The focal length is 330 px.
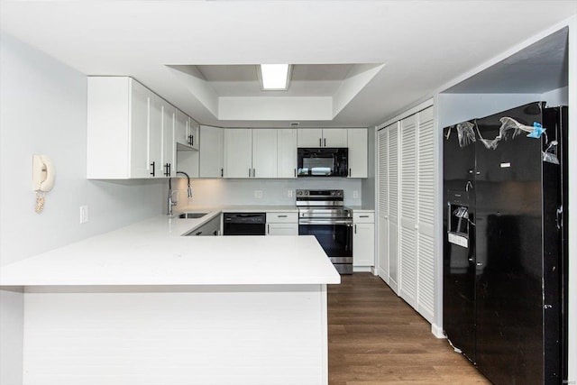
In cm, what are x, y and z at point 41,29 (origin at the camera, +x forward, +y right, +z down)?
(155, -118, -78)

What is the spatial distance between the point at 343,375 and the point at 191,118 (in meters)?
2.99

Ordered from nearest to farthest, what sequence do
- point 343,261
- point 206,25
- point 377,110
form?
point 206,25 < point 377,110 < point 343,261

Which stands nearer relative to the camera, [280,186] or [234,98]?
[234,98]

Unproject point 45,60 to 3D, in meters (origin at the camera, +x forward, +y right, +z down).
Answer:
(1.84, -1.37, -0.74)

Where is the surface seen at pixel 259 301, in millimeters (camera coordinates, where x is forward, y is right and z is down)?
(1734, -156, 581)

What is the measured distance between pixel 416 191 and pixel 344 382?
5.79 feet

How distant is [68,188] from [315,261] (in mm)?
1612

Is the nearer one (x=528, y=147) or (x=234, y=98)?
(x=528, y=147)

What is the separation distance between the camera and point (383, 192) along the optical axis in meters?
4.00

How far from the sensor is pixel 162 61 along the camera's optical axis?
1.98 m

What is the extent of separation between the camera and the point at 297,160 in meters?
4.46

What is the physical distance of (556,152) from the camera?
1.56 metres

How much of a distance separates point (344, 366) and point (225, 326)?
1.01 meters

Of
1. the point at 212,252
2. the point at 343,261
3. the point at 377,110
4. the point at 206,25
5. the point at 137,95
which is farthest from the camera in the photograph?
the point at 343,261

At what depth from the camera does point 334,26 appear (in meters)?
1.54

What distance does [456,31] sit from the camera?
159cm

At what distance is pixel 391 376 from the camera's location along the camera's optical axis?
214 cm

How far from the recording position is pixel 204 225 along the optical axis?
11.0 ft

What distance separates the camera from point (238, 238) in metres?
2.29

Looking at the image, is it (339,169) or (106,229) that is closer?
(106,229)

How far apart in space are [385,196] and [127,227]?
2804 millimetres

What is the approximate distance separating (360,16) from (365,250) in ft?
11.1
